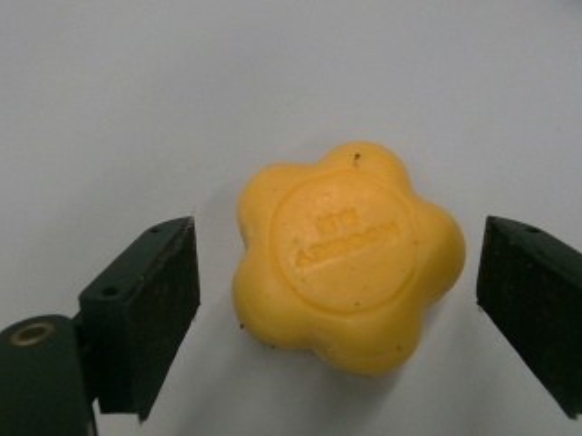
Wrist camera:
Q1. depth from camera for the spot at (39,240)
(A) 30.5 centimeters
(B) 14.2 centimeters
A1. (B)

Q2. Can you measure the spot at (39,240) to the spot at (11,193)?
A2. 2.4 centimeters.

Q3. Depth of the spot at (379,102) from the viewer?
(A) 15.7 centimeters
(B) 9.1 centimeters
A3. (A)

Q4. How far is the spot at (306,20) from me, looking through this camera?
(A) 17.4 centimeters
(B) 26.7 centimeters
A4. (A)

